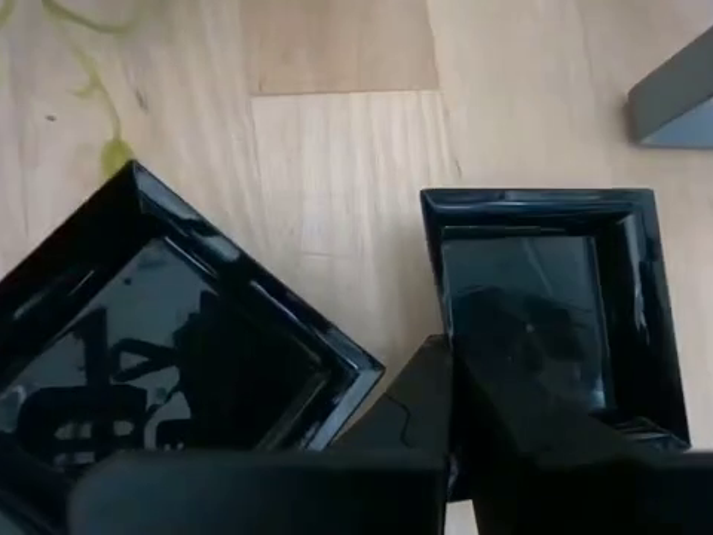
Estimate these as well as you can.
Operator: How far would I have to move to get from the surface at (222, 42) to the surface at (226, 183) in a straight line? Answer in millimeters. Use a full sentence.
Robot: A straight line from the surface at (222, 42) to the surface at (226, 183) would be 35 millimeters long.
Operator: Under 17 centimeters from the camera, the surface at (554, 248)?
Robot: Yes.
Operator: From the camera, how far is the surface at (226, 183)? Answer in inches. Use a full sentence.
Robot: From the viewpoint of this photo, the surface at (226, 183) is 4.5 inches away.
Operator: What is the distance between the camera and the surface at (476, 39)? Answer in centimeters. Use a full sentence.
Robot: The surface at (476, 39) lies at roughly 13.0 centimeters from the camera.
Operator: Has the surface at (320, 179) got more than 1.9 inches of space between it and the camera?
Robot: Yes.
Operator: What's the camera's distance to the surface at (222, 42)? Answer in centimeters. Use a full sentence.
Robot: The surface at (222, 42) sits 11.9 centimeters from the camera.
